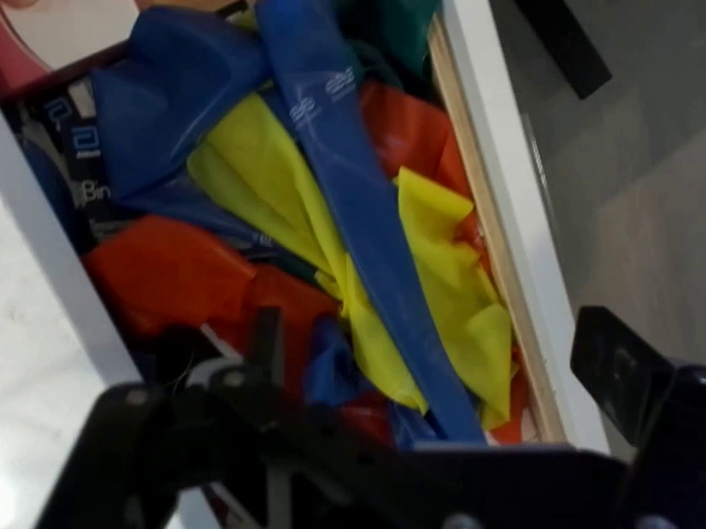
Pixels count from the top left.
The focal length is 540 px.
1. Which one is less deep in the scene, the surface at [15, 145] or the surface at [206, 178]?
surface at [15, 145]
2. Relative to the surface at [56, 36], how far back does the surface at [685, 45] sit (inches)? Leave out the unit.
32.1
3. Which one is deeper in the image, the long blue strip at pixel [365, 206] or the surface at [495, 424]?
surface at [495, 424]
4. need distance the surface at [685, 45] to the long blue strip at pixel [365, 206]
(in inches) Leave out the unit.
44.4
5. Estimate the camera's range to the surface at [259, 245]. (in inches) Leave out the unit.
15.7
